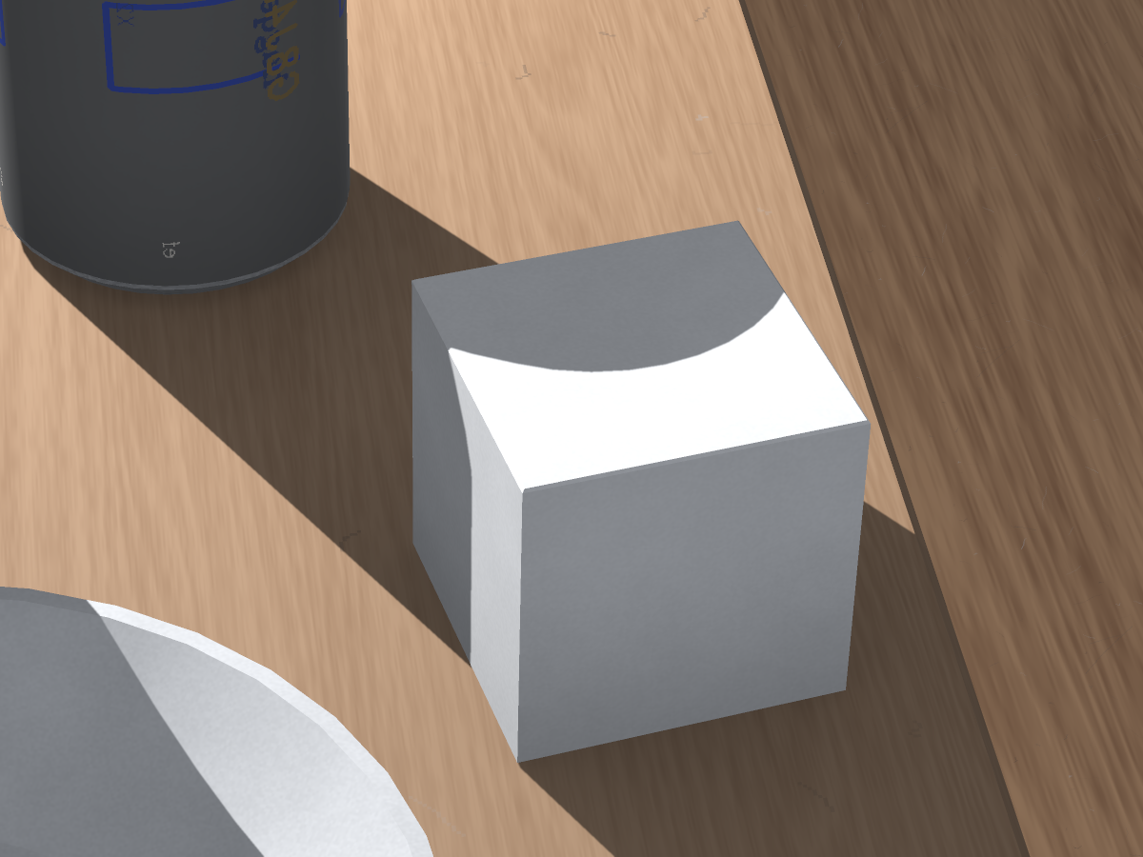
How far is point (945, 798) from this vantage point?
1.884 feet

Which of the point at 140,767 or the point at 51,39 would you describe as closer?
the point at 140,767

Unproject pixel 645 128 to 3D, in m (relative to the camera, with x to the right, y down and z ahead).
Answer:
(0.015, -0.059, 0.721)

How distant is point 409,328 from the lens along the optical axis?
66.7 centimetres

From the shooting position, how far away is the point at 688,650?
0.57 meters

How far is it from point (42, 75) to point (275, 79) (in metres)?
0.04

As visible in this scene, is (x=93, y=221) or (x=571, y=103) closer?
(x=93, y=221)

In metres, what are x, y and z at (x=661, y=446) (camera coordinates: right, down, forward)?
(0.014, 0.003, 0.552)

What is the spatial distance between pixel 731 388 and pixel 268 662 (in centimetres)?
9.2

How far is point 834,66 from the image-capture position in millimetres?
2484

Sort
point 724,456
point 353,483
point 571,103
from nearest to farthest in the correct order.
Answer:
point 724,456 < point 353,483 < point 571,103

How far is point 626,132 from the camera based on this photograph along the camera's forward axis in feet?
2.36

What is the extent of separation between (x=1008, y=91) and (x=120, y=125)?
6.116ft

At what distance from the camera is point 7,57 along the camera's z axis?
2.143 ft

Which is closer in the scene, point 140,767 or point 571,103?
point 140,767

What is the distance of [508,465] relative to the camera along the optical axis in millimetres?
548

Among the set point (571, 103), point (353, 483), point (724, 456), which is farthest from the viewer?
point (571, 103)

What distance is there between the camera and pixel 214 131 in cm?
64.9

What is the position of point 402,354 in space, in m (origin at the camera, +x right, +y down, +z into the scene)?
(-0.031, -0.013, 0.661)

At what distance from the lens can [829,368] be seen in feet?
1.86

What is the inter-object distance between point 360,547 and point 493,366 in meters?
0.07

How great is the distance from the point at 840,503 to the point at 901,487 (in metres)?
0.07
